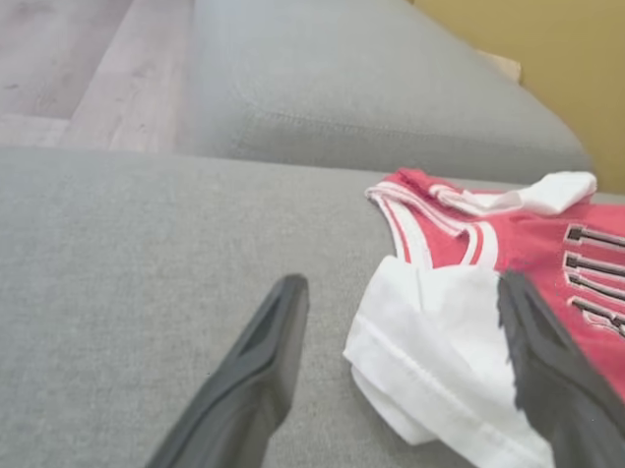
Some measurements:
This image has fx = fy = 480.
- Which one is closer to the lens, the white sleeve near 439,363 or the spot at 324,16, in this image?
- the white sleeve near 439,363
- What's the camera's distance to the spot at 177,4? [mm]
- 2092 mm
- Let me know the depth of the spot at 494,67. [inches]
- 35.7 in
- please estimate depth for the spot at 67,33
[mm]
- 1581 mm
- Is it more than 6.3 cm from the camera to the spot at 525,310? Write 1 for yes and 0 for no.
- 1
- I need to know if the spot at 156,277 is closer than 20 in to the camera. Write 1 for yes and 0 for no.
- 1
